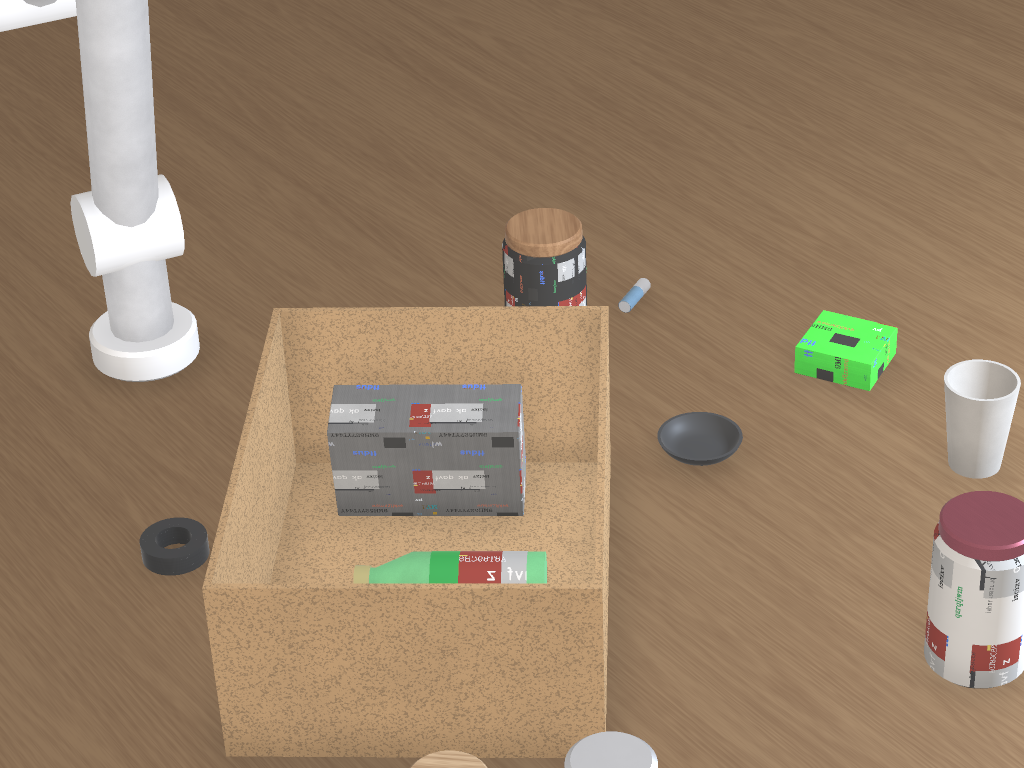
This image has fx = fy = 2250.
Q1. how far away is the jar at pixel (977, 591) from the camera in this shot
Give it in metres. Use a full sentence.
A1. The distance from the camera to the jar at pixel (977, 591) is 1.76 m.

Q2. What's the camera's distance to the battery at pixel (634, 295) in metres? Use a full sentence.
A2. In this image, the depth of the battery at pixel (634, 295) is roughly 2.32 m.

Q3. The spot at pixel (484, 288) nearer to the lens than the box at pixel (428, 450)? True or false?
A3. False.

Q4. Length of the straight line joining the battery at pixel (634, 295) and the box at pixel (428, 450) in metres? Use a full sentence.
A4. The segment joining the battery at pixel (634, 295) and the box at pixel (428, 450) has a length of 0.42 m.

Q5. Can you estimate how far the jar at pixel (977, 591) is from the spot at pixel (994, 648) in metres? Use a full sentence.
A5. The real-world distance between the spot at pixel (994, 648) and the jar at pixel (977, 591) is approximately 0.06 m.

Q6. distance from camera to the spot at pixel (405, 313) in metres? Use a full sentence.
A6. From the lens, the spot at pixel (405, 313) is about 2.01 m away.

